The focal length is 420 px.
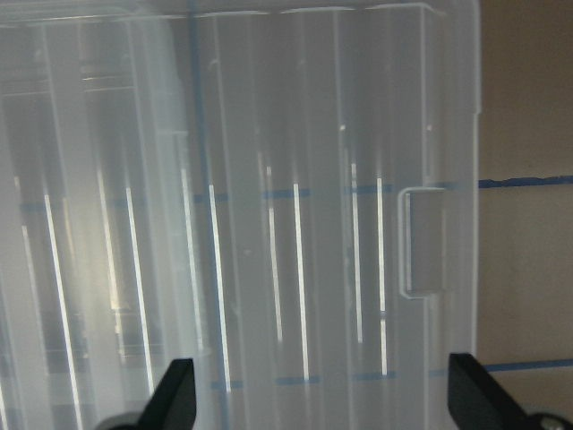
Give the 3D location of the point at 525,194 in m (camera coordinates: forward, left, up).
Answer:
(0.507, -0.289, 0.025)

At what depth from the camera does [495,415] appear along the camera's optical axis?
112 millimetres

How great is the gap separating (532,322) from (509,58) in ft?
1.074

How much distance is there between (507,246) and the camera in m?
0.516

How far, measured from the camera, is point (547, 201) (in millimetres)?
509

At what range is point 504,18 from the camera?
47.5 cm

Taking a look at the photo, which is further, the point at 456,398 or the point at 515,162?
the point at 515,162

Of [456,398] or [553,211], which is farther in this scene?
[553,211]

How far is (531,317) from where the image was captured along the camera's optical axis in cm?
53.1

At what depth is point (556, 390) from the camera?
547 mm

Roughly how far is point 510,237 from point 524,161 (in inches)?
3.70

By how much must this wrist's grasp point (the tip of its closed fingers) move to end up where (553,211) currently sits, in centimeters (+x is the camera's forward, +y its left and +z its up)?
(35.1, -31.5, 6.2)

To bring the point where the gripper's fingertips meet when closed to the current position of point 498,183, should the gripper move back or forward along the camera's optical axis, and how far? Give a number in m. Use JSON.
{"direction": "forward", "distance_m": 0.344}

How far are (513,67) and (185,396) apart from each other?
20.16 inches

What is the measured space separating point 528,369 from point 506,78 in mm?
371

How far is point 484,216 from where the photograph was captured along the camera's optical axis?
0.510 metres

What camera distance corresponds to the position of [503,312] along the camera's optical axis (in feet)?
1.736

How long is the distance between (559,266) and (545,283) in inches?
1.06

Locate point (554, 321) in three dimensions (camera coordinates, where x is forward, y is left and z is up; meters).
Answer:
(0.533, -0.342, -0.137)

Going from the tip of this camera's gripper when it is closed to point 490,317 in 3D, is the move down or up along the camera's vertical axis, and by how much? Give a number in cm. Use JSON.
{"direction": "down", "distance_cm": 7.3}

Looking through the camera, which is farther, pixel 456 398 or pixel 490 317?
pixel 490 317

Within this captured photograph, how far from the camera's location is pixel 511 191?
0.506 m

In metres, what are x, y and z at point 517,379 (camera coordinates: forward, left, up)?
(0.544, -0.300, -0.216)

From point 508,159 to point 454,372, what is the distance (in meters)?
0.431

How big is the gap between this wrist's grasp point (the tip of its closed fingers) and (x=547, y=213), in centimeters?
47.0
